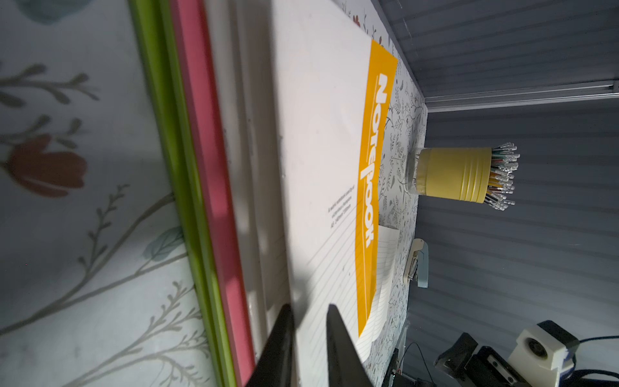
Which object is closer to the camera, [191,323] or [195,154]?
[195,154]

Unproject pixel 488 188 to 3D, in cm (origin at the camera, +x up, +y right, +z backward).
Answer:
(0.9, 36.5, -44.1)

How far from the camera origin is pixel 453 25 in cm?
36.5

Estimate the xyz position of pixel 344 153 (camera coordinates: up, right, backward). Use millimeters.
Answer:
(21, 20, -121)

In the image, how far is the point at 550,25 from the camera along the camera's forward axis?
0.348 metres

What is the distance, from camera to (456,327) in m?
0.773

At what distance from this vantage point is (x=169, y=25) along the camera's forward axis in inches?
2.89

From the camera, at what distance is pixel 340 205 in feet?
0.404

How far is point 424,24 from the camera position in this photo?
1.198 ft

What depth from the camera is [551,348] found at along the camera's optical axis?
24.6 centimetres

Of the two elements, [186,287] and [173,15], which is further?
[186,287]

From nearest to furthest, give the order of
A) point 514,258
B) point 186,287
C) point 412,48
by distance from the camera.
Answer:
point 186,287 → point 412,48 → point 514,258

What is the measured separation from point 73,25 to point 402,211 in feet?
1.866

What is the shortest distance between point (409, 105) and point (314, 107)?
1.533ft

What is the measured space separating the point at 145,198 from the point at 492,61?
2.161 ft

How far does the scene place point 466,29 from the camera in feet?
1.216

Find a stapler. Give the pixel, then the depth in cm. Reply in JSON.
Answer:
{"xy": [417, 265], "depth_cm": 67.9}

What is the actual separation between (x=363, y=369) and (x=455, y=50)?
56.4 cm
